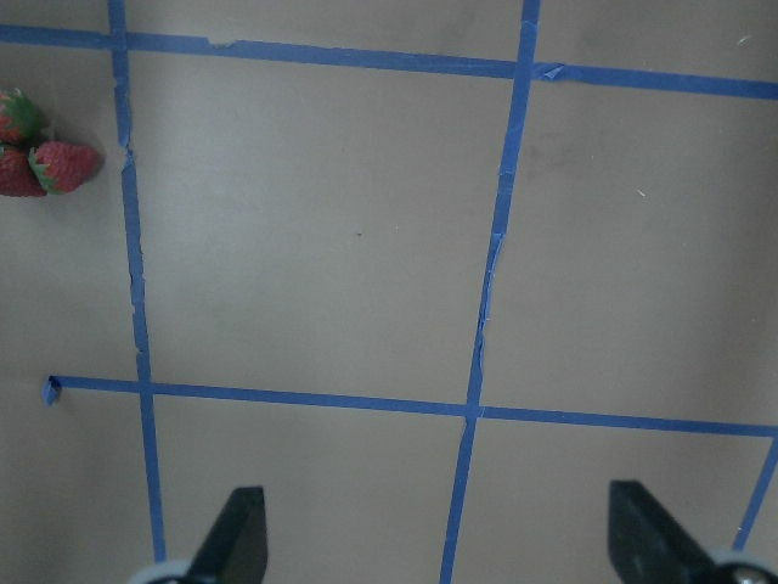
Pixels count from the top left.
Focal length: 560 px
- In the wrist cam, what up/down offset separates the end effector's pointing axis from the strawberry at <63, 164>? [cm]
- up 11.7 cm
- Left or right of the claw is the strawberry at <63, 164>?
- left
- if the hand moves 40 cm straight ahead, does it still fall short of the strawberry at <63, 164>
Answer yes or no.
- no
